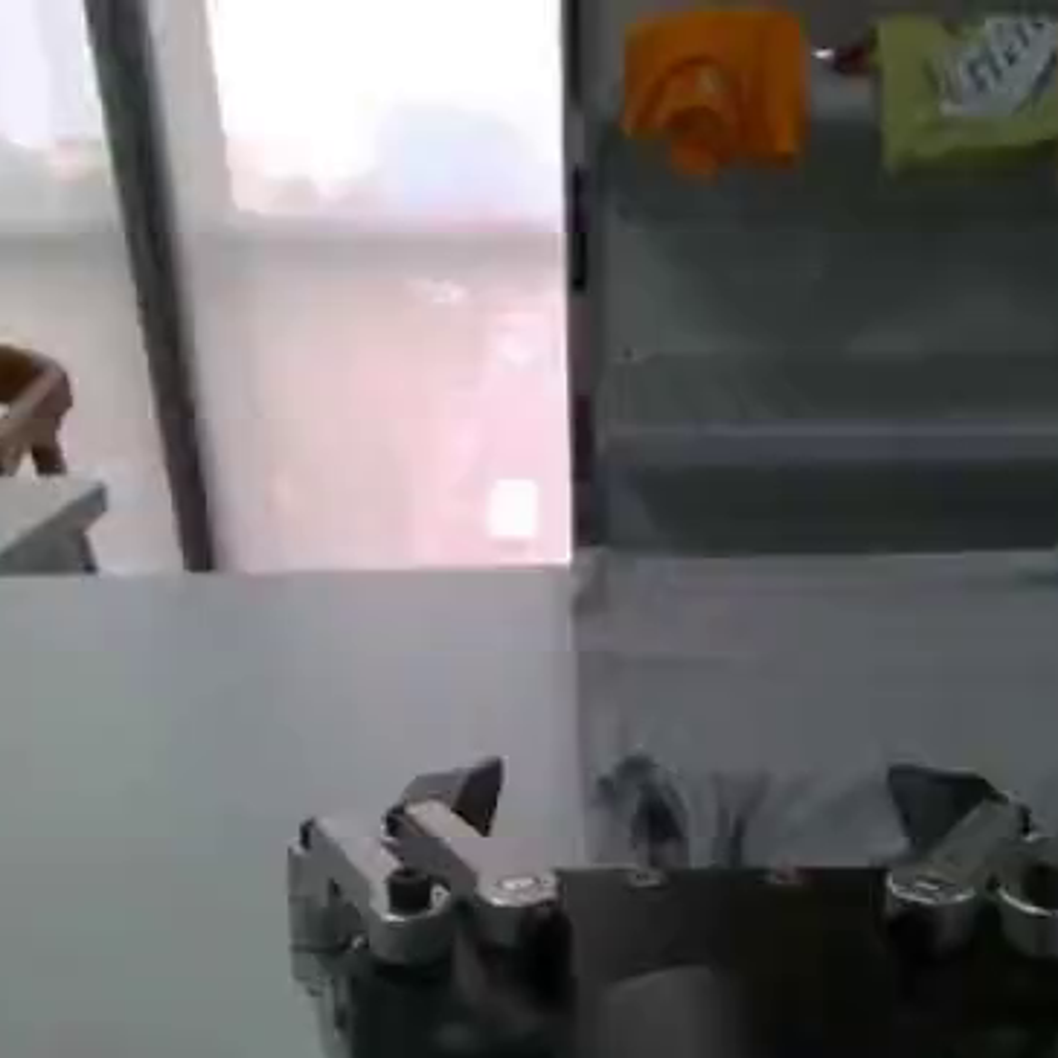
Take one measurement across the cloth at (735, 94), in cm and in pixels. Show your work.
True size ~ 17.9 cm
Opposite edges: (626, 94), (806, 94)
Size in the image = 806 - 626 = 180 px
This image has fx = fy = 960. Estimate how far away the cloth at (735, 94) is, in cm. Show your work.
Depth = focal length * true size / size in the image = 960 * 17.9 / 180 = 95.5 cm
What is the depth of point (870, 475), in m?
1.440
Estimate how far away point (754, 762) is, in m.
0.368
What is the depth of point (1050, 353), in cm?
143.6
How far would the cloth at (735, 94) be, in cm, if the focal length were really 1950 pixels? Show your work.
Depth = focal length * true size / size in the image = 1950 * 17.9 / 180 = 193.9 cm
